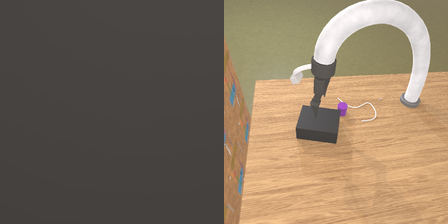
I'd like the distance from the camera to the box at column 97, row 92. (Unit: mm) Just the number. 164
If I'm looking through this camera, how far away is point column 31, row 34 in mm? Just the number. 155
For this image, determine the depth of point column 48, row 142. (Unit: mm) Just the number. 174
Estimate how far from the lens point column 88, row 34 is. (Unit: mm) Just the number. 155
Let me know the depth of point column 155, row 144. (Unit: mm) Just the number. 174
